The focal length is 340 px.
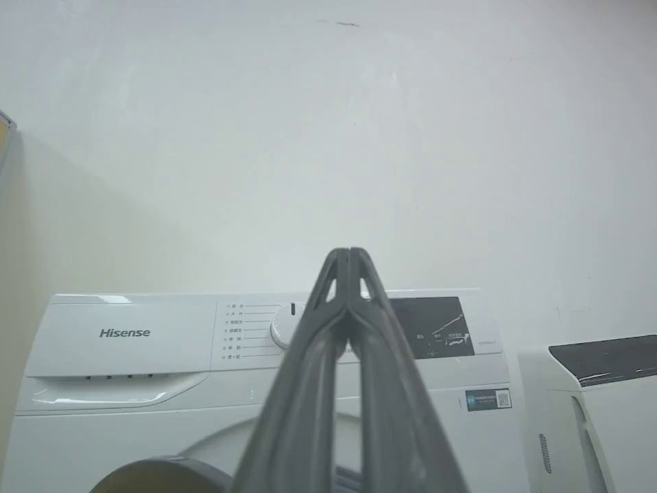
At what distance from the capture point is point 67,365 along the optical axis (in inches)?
16.07

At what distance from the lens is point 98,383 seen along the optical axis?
408 mm

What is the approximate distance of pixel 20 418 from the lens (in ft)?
1.256

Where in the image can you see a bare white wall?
(398, 136)

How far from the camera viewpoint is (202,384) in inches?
16.19

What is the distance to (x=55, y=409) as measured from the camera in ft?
1.269

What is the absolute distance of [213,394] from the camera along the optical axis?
0.408 meters

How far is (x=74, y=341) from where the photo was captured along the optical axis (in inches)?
16.64

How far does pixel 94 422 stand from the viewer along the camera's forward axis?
1.258ft
